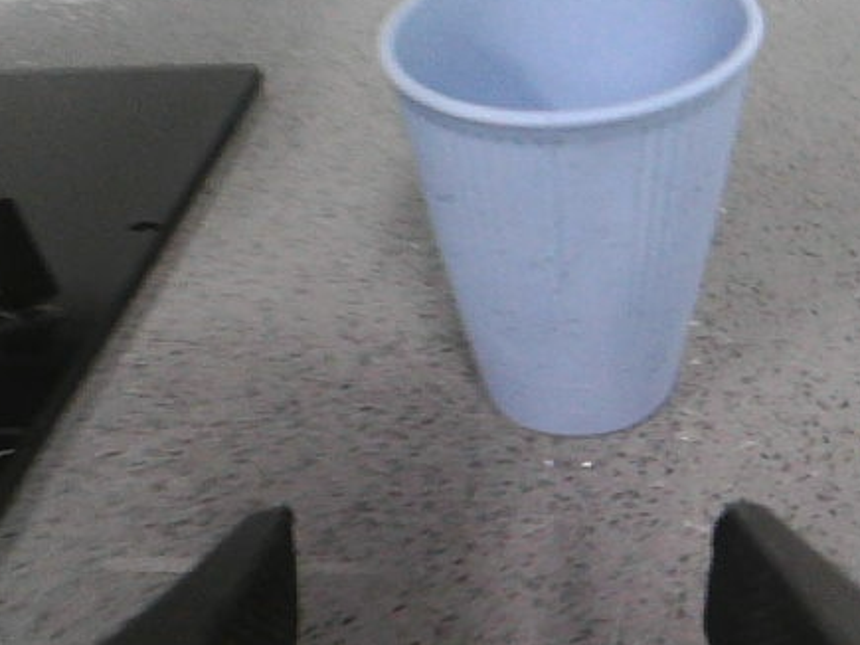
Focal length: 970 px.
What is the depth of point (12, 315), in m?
0.310
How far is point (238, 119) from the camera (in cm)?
40.2
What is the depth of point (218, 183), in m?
0.374
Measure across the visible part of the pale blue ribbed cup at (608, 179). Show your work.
Physical size ~ 7.0 cm
Edge pixels: (434, 233), (733, 141)
Size in pixels = sqrt((733 - 434)**2 + (233 - 141)**2) = 313 px
